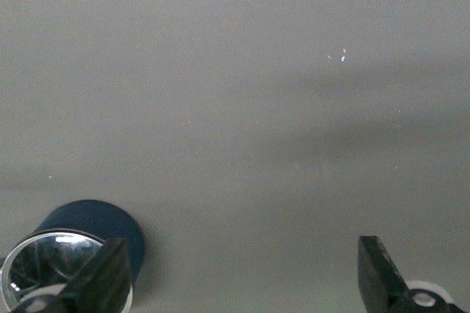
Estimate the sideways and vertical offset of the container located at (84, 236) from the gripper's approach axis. 23.3 cm left, then 12.9 cm down
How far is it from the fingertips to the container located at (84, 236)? approx. 43.0 cm
